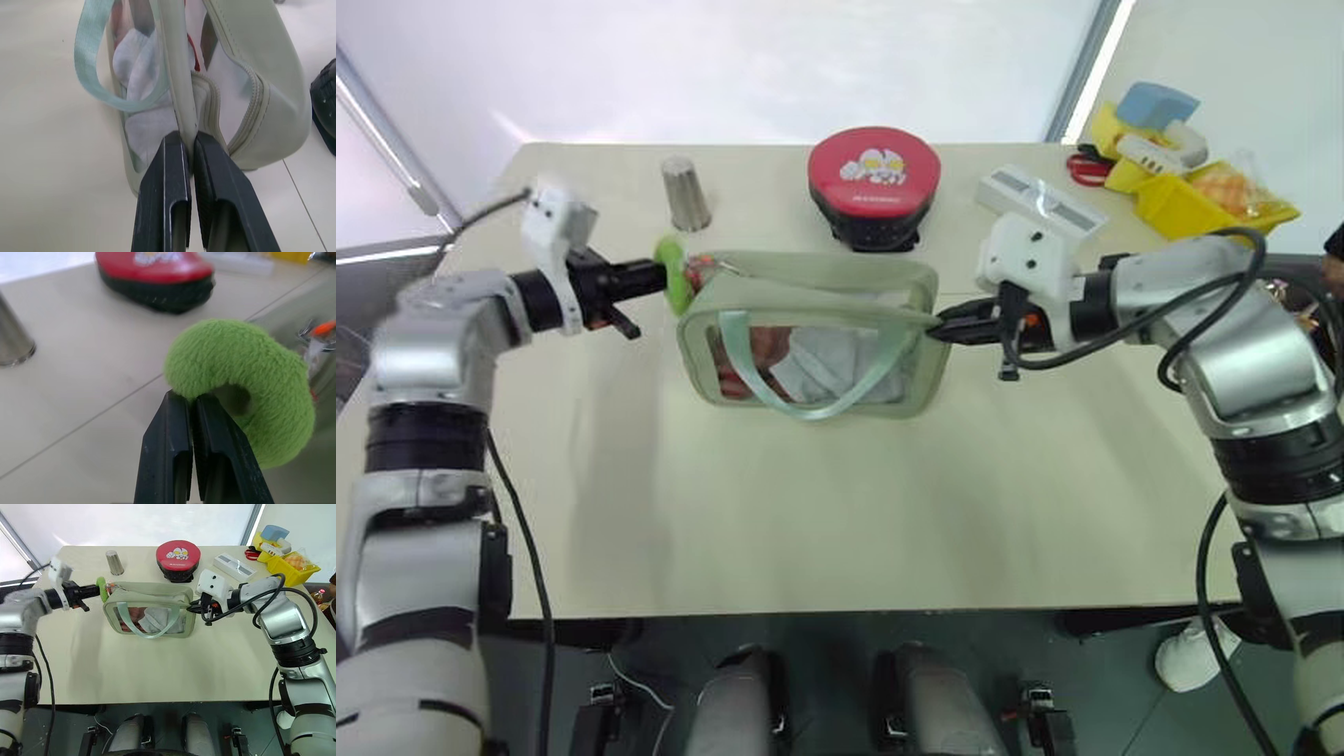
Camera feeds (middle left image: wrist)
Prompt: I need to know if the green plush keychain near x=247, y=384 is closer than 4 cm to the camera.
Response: no

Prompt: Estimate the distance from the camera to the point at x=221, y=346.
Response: It's roughly 7.8 cm from the lens.

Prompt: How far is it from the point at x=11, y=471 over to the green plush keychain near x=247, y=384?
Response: My estimate is 21.5 cm.

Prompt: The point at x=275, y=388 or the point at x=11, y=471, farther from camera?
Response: The point at x=11, y=471, it's more distant.

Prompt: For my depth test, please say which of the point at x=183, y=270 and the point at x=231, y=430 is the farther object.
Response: The point at x=183, y=270 is deeper.

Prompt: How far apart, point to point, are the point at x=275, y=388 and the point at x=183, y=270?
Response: Close to 30.8 cm.

